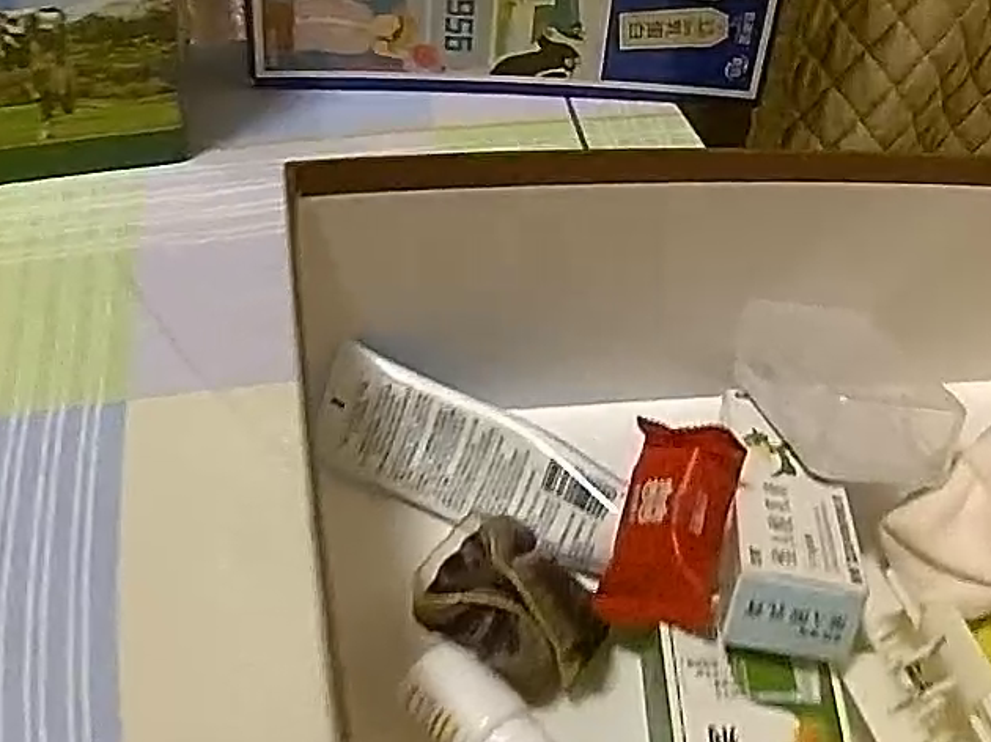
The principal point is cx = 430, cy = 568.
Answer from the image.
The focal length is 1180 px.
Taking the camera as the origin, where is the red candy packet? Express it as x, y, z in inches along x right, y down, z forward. [3.2, 0.6, 13.3]
